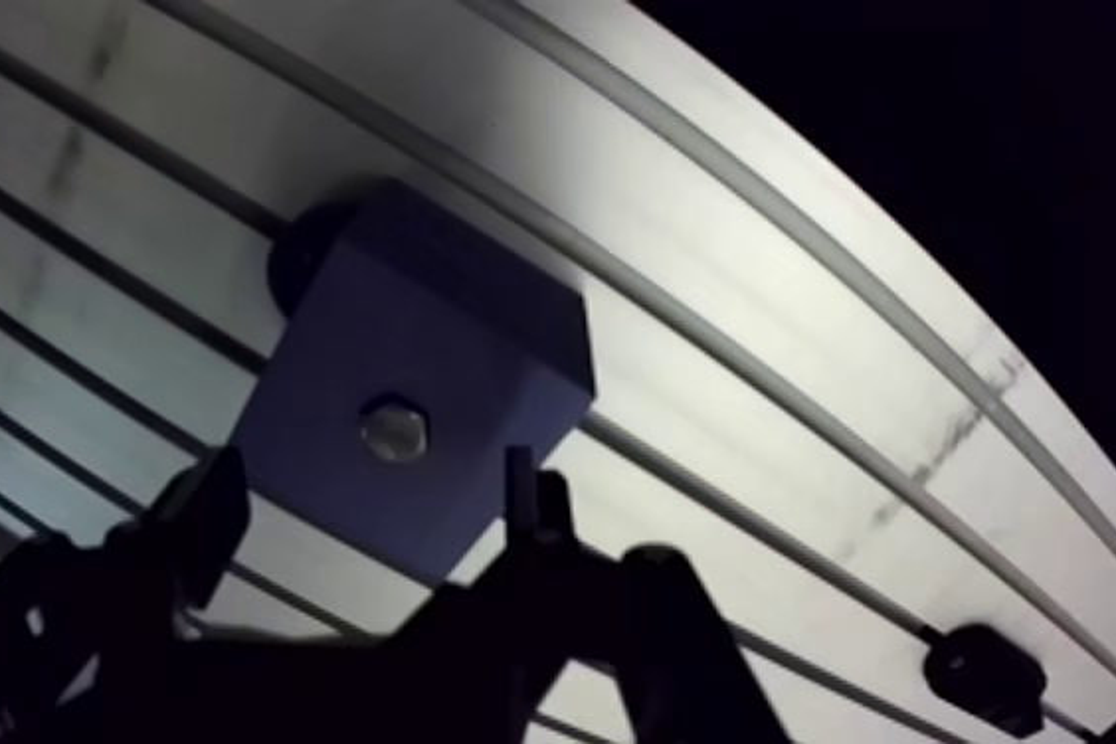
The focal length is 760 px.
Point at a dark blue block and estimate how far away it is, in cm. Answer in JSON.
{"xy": [434, 327], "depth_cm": 18.2}
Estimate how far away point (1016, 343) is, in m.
0.25
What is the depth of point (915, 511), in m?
0.28
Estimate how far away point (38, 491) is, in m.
0.30
